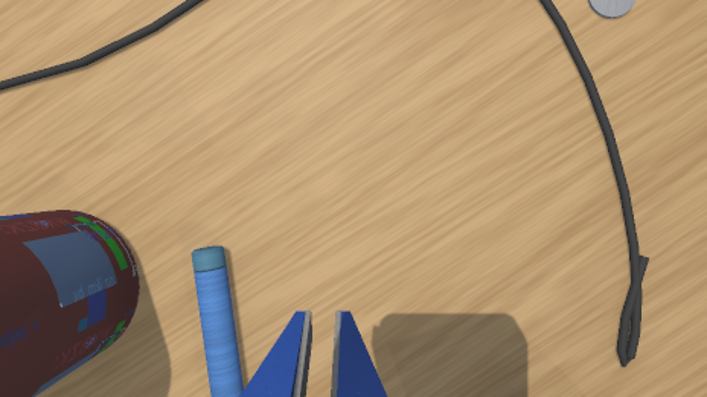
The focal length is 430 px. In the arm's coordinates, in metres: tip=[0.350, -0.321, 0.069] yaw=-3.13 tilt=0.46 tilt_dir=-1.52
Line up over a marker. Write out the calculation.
Marker: at (218, 329)
Going straight down, the gripper lands at: (338, 271)
Offset right in the picture ≈ -0.054 m
Offset up in the picture ≈ -0.023 m
Picture right, in the arm's axes = (cos(yaw), sin(yaw)) = (cos(-3.13), sin(-3.13)) = (-1.000, -0.012)
Picture up, in the arm's axes = (-sin(yaw), cos(yaw)) = (0.012, -1.000)
Move = offset right × picture right + offset up × picture up = -0.054 × (-1.000, -0.012) + (-0.023) × (0.012, -1.000) = (0.054, 0.024) m
Target = tip + move = (0.350, -0.321) + (0.054, 0.024) = (0.404, -0.297) m
Distance to move = √(0.054² + 0.024²) = 0.059 m
Lined up before the move (within 0.02 m)? 0.059 ≥ 0.02, so no
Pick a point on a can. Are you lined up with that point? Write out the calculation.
Can: at (38, 304)
Going straight down, the gripper lands at: (338, 271)
Offset right in the picture ≈ -0.097 m
Offset up in the picture ≈ 0.003 m
Picture right, in the arm's axes = (cos(yaw), sin(yaw)) = (cos(-3.13), sin(-3.13)) = (-1.000, -0.012)
Picture up, in the arm's axes = (-sin(yaw), cos(yaw)) = (0.012, -1.000)
Move = offset right × picture right + offset up × picture up = -0.097 × (-1.000, -0.012) + 0.003 × (0.012, -1.000) = (0.097, -0.002) m
Target = tip + move = (0.350, -0.321) + (0.097, -0.002) = (0.447, -0.323) m
Distance to move = √(0.097² + (-0.002)²) = 0.097 m
Lined up (within 0.02 m)? 0.097 ≥ 0.02, so no
